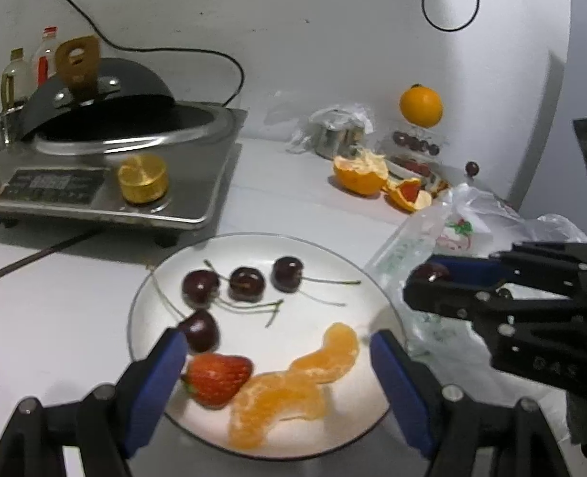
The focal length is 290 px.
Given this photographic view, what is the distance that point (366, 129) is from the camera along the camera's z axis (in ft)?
1.799

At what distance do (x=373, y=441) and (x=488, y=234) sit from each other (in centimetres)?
29.4

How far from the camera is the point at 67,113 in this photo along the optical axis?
269 mm

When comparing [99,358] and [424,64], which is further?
[424,64]

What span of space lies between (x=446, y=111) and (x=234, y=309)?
2.535 ft

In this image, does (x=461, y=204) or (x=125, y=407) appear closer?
(x=125, y=407)

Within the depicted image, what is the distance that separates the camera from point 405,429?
0.073 m

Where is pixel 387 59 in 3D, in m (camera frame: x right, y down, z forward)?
(0.230, -0.432, 0.583)

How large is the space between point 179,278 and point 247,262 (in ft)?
0.198

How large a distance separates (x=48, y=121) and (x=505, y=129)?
112.3 cm

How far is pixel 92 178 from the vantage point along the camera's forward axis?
0.210 meters

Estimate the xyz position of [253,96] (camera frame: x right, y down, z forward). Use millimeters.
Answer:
(-85, -319, 599)

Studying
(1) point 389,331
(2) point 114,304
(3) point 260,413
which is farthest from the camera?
(2) point 114,304

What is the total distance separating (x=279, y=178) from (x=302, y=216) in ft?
0.399

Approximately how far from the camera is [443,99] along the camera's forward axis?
654mm

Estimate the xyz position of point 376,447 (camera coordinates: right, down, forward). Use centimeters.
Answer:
(5.5, 12.9, 14.4)

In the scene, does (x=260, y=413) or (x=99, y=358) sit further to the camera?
(x=99, y=358)

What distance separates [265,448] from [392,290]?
6.28 inches

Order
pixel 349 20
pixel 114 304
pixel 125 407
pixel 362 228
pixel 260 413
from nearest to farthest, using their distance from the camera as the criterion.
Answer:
pixel 125 407, pixel 260 413, pixel 114 304, pixel 362 228, pixel 349 20

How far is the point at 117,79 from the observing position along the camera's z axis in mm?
309

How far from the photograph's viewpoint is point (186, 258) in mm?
214

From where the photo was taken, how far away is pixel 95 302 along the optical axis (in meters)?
0.190

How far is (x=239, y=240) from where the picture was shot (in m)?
0.244
